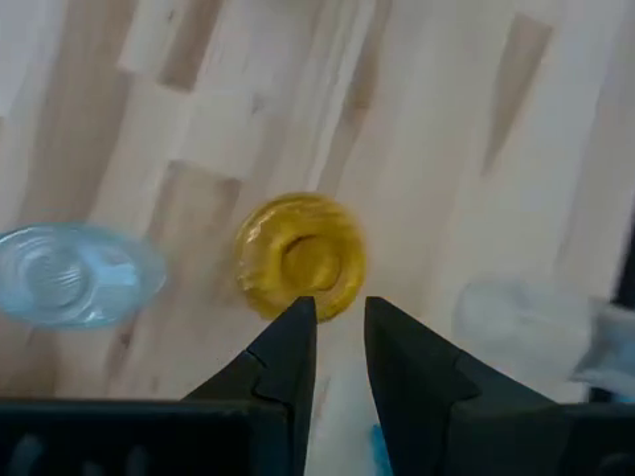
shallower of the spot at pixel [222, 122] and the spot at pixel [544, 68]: the spot at pixel [222, 122]
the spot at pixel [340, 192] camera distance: 26.7 cm
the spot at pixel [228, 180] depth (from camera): 25.3 cm
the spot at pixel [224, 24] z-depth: 25.3 cm
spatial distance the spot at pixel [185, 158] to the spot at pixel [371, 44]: 13.6 cm
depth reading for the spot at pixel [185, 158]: 24.8 cm
